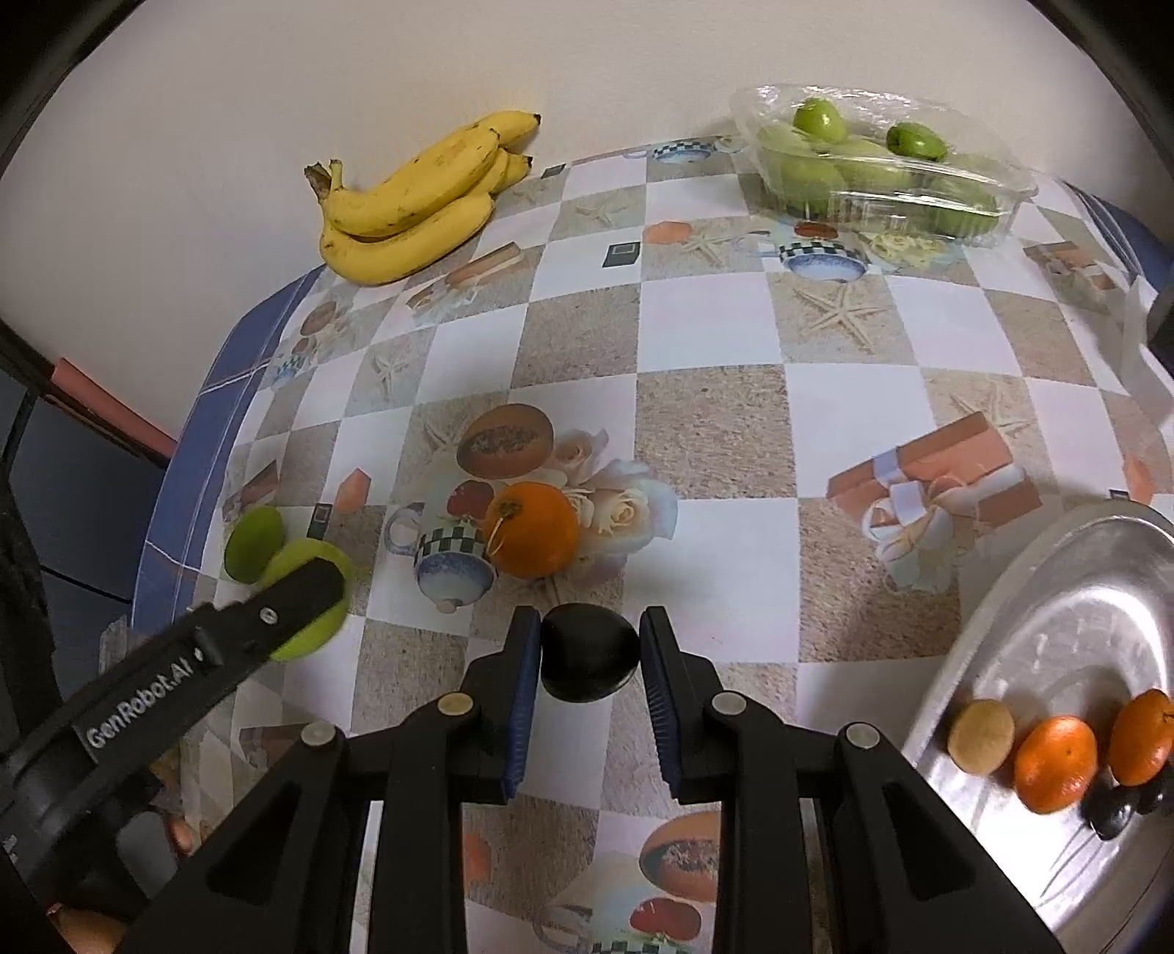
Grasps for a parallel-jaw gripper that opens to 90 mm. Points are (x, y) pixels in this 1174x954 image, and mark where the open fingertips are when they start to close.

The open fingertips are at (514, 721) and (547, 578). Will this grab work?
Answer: No

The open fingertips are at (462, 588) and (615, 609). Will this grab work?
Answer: No

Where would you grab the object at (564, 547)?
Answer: [[500, 600], [584, 478]]

